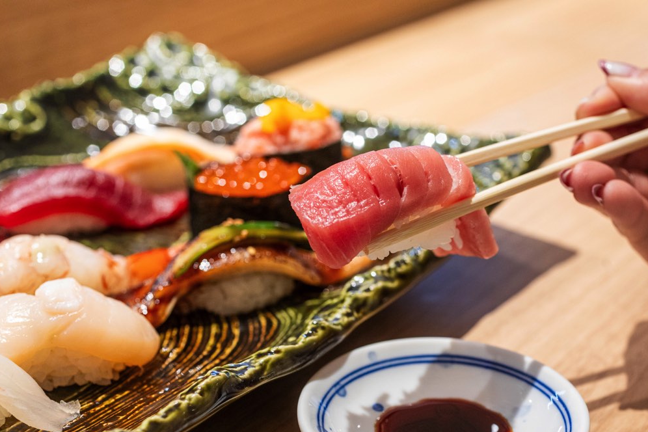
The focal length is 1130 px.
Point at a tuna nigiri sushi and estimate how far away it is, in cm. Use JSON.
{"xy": [389, 203], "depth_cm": 34.0}
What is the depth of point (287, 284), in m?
0.44
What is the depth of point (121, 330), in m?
0.38
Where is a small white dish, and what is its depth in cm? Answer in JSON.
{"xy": [445, 375], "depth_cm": 38.0}
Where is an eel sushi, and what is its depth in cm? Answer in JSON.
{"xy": [237, 272], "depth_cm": 42.7}
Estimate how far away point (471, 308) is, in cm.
44.3
